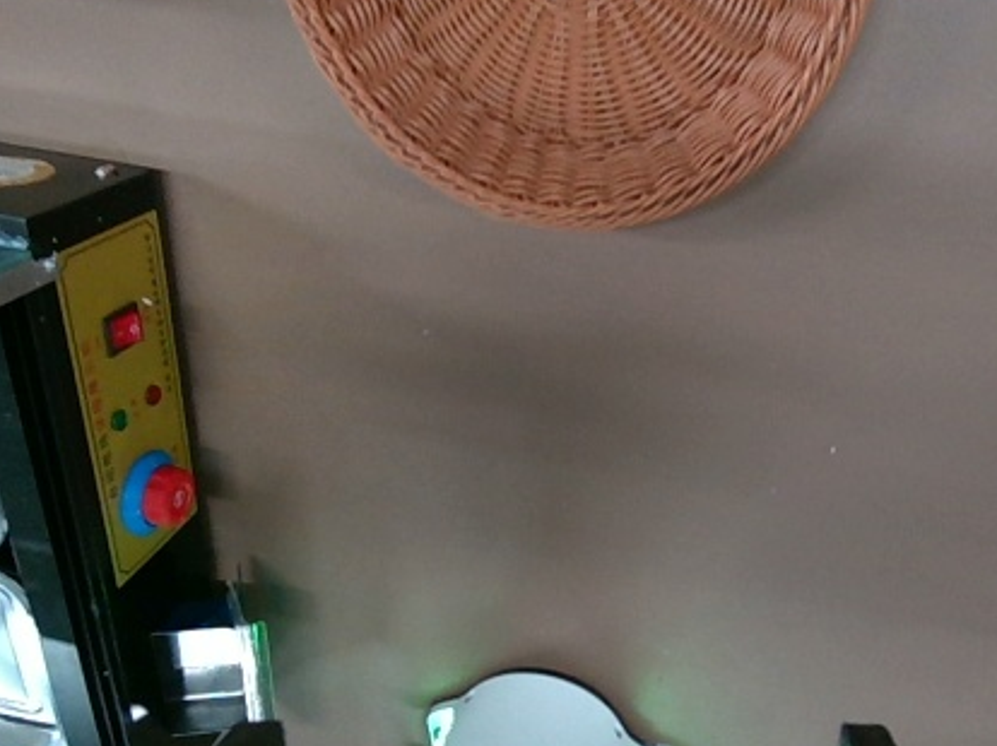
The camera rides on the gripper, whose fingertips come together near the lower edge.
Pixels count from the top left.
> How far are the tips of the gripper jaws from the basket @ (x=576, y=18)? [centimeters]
Around 42.8 centimeters, I'd say.
